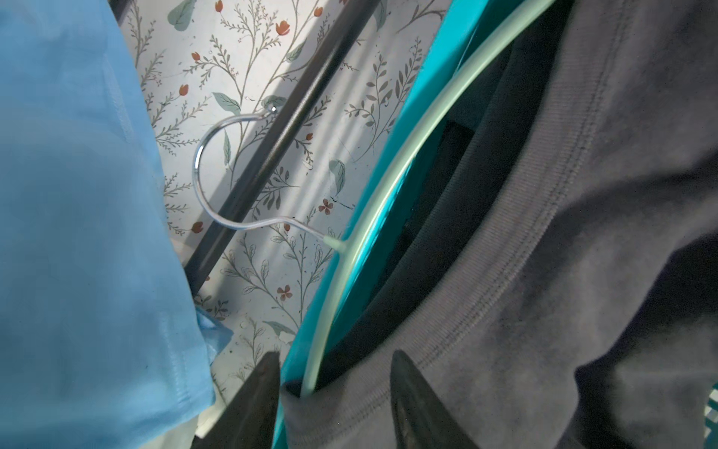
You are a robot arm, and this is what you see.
Q1. Range to the spot at 546,103? No need to be exact. Don't use digits.
A1. ninety-five millimetres

Q2. Range to the spot at 516,321? No need to be exact. Don't use digits.
A2. one hundred five millimetres

Q3. Range to the spot at 160,379? No need to be exact. Don't use digits.
A3. one hundred fifty-one millimetres

Q4. Range to the spot at 291,243? No need to be exact. Don't use digits.
A4. two hundred twenty millimetres

Q5. Range to the spot at 260,302? No need to be exact. Don't use digits.
A5. two hundred twenty-eight millimetres

Q6. Range to the spot at 425,117? No need to be exact. Don't use digits.
A6. ninety-three millimetres

Q7. what's the real distance the spot at 160,379 to the spot at 516,321
No need to be exact. Don't use digits.
A7. one hundred ninety-four millimetres

Q8. Where along the depth axis is the spot at 603,314, counting from the camera? No need to be exact. Don't use digits.
A8. ninety-nine millimetres

